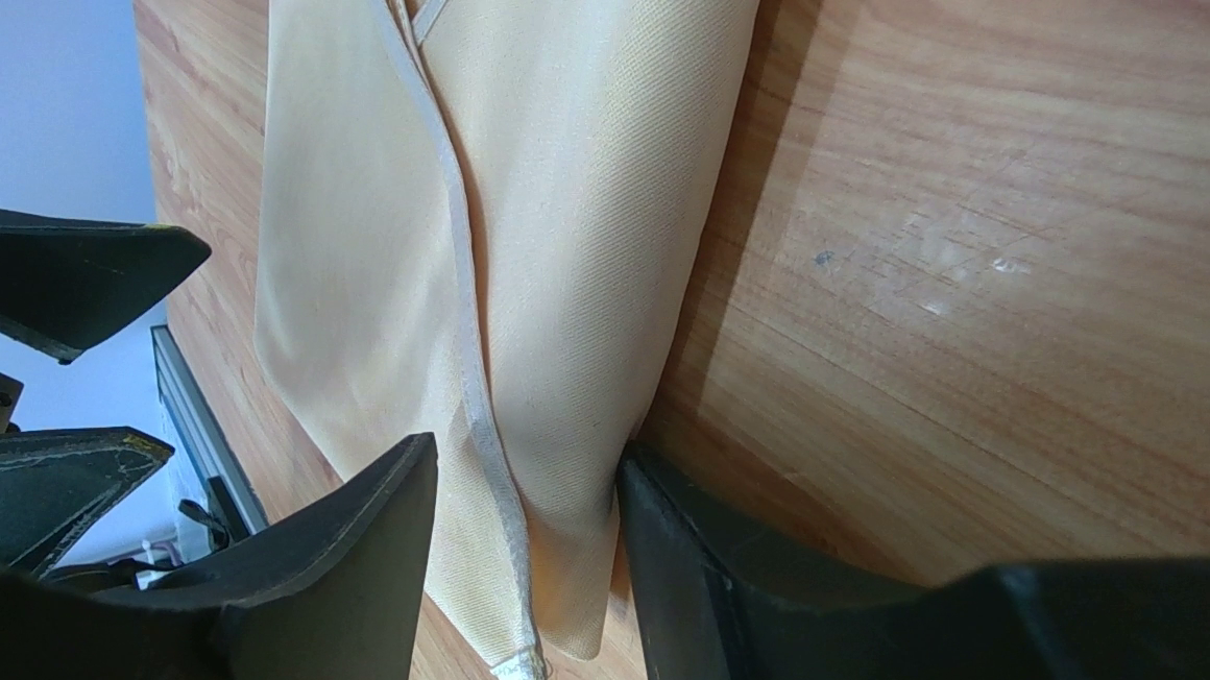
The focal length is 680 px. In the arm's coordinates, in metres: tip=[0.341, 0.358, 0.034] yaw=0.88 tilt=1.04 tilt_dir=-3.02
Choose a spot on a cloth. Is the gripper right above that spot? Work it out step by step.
Cloth: pixel (498, 128)
Spot straight below the gripper: (531, 450)
Gap right in the picture ≈ -0.018 m
Gap up in the picture ≈ 0.069 m
Picture right, in the arm's axes = (cos(yaw), sin(yaw)) = (cos(0.88), sin(0.88)) = (0.637, 0.771)
Picture up, in the arm's axes = (-sin(yaw), cos(yaw)) = (-0.771, 0.637)
Move = gap right · picture right + gap up · picture up = -0.018 · (0.637, 0.771) + 0.069 · (-0.771, 0.637) = (-0.065, 0.030) m
Goal = tip + move = (0.341, 0.358) + (-0.065, 0.030) = (0.276, 0.388) m
Length of the move = √((-0.065)² + 0.030²) = 0.072 m
Lined up (within 0.02 m)? 0.072 ≥ 0.02, so no
